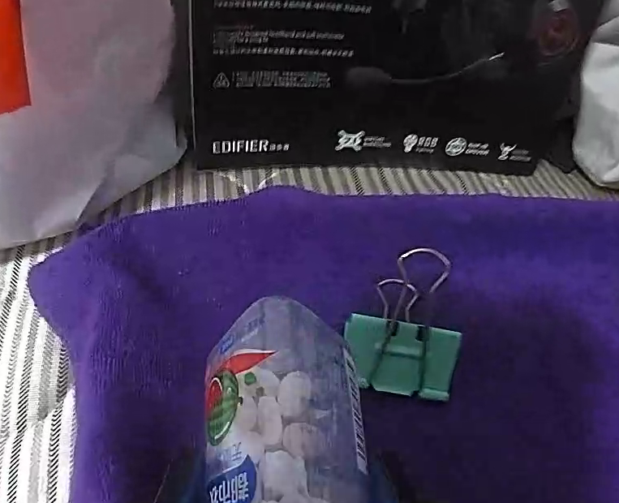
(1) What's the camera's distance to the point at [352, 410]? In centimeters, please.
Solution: 10.6 cm
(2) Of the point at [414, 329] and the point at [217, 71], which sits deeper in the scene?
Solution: the point at [217, 71]
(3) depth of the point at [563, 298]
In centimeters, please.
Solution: 21.9 cm
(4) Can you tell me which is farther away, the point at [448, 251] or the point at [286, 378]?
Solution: the point at [448, 251]
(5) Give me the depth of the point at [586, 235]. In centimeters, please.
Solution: 22.7 cm
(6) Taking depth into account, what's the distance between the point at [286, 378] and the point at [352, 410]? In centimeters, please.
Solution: 1.9 cm
